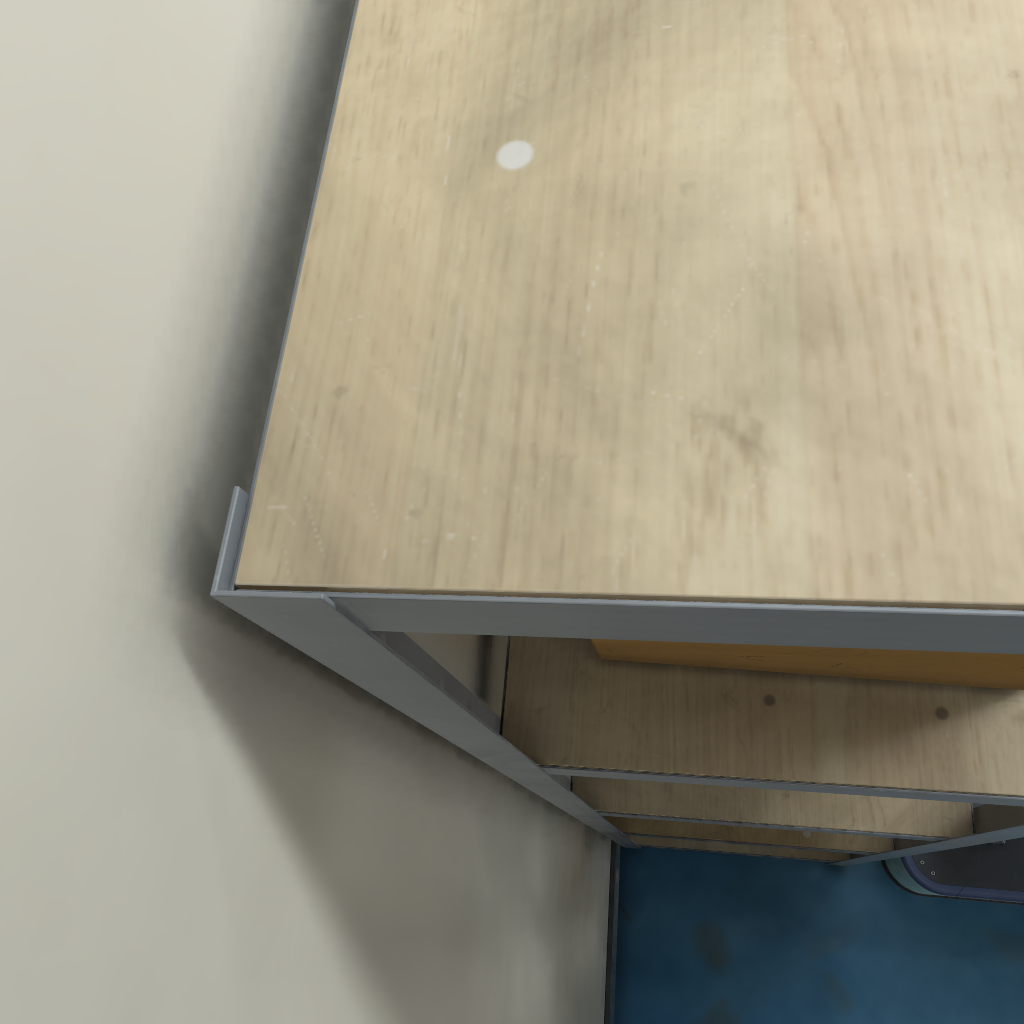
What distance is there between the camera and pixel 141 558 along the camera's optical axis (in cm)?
27.5

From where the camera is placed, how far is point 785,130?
30.9cm

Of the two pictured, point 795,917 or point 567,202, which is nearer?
point 567,202

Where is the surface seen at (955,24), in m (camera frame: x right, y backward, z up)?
(0.157, -0.313, 0.173)

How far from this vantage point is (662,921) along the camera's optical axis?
6.012 ft

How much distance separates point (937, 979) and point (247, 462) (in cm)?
188.7

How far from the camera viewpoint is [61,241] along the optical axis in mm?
240

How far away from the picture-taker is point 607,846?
1745 millimetres

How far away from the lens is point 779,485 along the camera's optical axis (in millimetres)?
259

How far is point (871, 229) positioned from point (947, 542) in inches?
4.30

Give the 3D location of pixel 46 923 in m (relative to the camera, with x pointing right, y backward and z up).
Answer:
(-0.124, -0.236, -0.110)

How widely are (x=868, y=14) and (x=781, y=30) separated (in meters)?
0.031

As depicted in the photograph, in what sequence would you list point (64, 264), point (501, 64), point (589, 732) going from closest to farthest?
point (64, 264)
point (501, 64)
point (589, 732)

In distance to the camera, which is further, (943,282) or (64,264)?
(943,282)

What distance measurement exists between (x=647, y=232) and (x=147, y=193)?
0.163m

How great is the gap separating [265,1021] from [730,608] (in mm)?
263

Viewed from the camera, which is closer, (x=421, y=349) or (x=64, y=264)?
(x=64, y=264)

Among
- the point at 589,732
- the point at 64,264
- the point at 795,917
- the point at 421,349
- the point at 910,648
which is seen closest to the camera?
the point at 64,264

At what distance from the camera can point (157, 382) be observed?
283mm

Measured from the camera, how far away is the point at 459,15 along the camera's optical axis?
0.364m

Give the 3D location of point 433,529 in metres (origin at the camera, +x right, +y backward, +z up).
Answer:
(-0.024, -0.275, -0.005)

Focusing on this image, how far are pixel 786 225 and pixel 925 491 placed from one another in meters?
0.103

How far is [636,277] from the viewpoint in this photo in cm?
29.7
